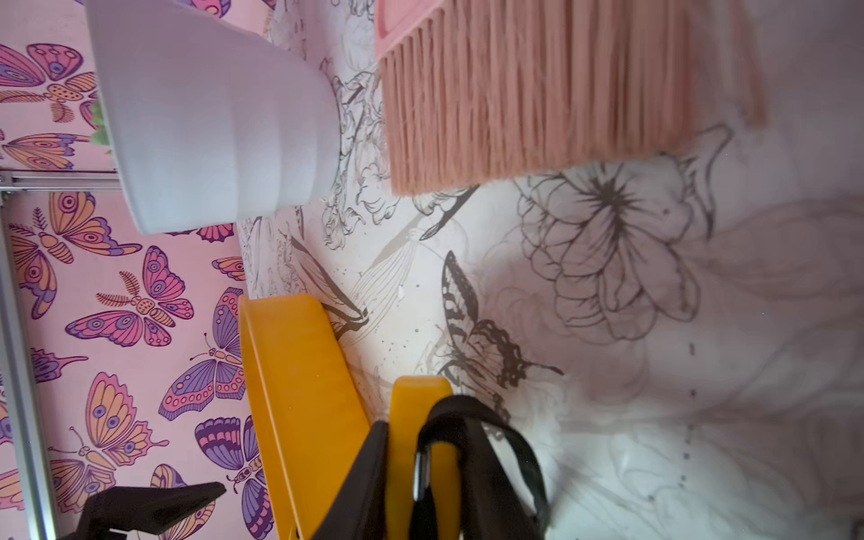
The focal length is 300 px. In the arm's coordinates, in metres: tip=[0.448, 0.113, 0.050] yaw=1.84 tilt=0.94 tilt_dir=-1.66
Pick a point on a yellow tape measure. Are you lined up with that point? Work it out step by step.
Yellow tape measure: at (420, 406)
Going straight down, the gripper lands at: (511, 388)
Error right in the picture ~ 0.004 m
Error up in the picture ~ 0.014 m, ignoring height (the point only appears below the landing spot because of the viewpoint)
Picture right, in the arm's axes = (cos(yaw), sin(yaw)) = (cos(1.84), sin(1.84)) = (-0.266, 0.964)
Picture up, in the arm's axes = (-sin(yaw), cos(yaw)) = (-0.964, -0.266)
Move = error right * picture right + error up * picture up = 0.004 * (-0.266, 0.964) + 0.014 * (-0.964, -0.266) = (-0.015, 0.000) m
Goal = tip + move = (0.448, 0.113) + (-0.015, 0.000) = (0.433, 0.113) m
Distance to move = sqrt((-0.015)**2 + 0.000**2) = 0.015 m
Lined up (within 0.02 m)? 0.015 < 0.02, so yes
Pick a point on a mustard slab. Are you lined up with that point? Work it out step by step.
Mustard slab: at (299, 397)
Going straight down, the gripper lands at: (511, 388)
Error right in the picture ~ -0.144 m
Error up in the picture ~ -0.059 m
Picture right, in the arm's axes = (cos(yaw), sin(yaw)) = (cos(1.84), sin(1.84)) = (-0.266, 0.964)
Picture up, in the arm's axes = (-sin(yaw), cos(yaw)) = (-0.964, -0.266)
Move = error right * picture right + error up * picture up = -0.144 * (-0.266, 0.964) + (-0.059) * (-0.964, -0.266) = (0.095, -0.123) m
Goal = tip + move = (0.448, 0.113) + (0.095, -0.123) = (0.543, -0.010) m
Distance to move = sqrt(0.095**2 + (-0.123)**2) = 0.155 m
Lined up (within 0.02 m)? 0.155 >= 0.02, so no
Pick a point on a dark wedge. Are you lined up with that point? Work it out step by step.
Dark wedge: at (154, 501)
Going straight down, the gripper lands at: (511, 388)
Error right in the picture ~ -0.209 m
Error up in the picture ~ -0.136 m
Picture right, in the arm's axes = (cos(yaw), sin(yaw)) = (cos(1.84), sin(1.84)) = (-0.266, 0.964)
Picture up, in the arm's axes = (-sin(yaw), cos(yaw)) = (-0.964, -0.266)
Move = error right * picture right + error up * picture up = -0.209 * (-0.266, 0.964) + (-0.136) * (-0.964, -0.266) = (0.187, -0.165) m
Goal = tip + move = (0.448, 0.113) + (0.187, -0.165) = (0.635, -0.052) m
Distance to move = sqrt(0.187**2 + (-0.165)**2) = 0.249 m
Lined up (within 0.02 m)? 0.249 >= 0.02, so no
